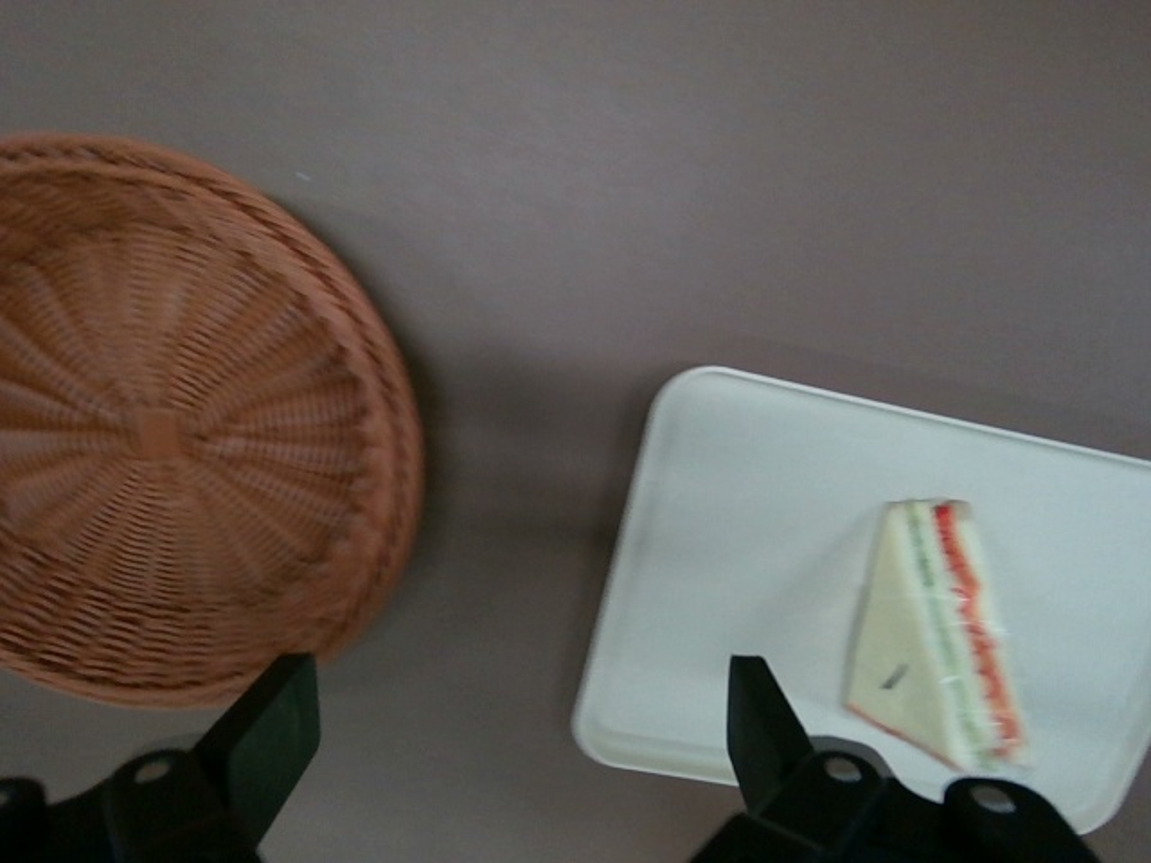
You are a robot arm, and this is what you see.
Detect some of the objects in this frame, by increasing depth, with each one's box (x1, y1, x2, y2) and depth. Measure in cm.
brown wicker basket: [0, 135, 423, 707], 38.7 cm
white plastic tray: [574, 369, 1151, 832], 41.9 cm

